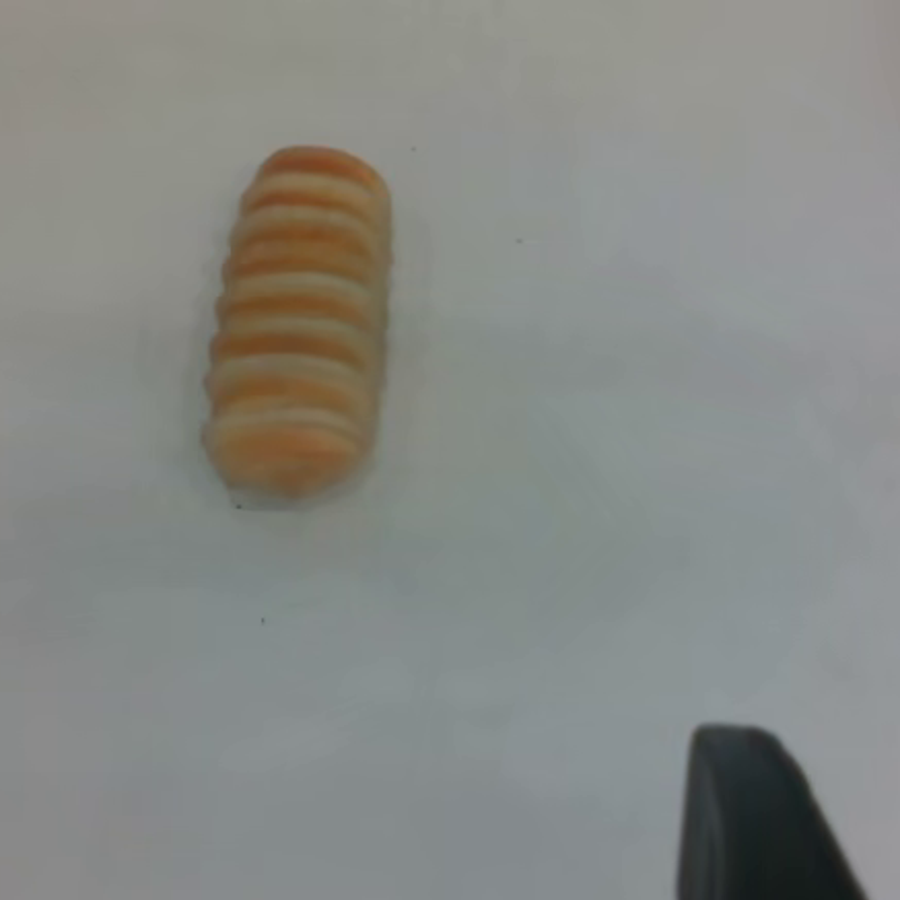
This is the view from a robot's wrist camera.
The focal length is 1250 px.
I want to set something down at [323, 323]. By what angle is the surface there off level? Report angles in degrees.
10°

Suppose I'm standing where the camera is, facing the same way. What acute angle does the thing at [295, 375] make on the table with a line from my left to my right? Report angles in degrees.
88°

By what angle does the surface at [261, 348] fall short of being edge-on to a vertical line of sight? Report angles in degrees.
77°

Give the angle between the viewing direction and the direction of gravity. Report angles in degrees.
29°

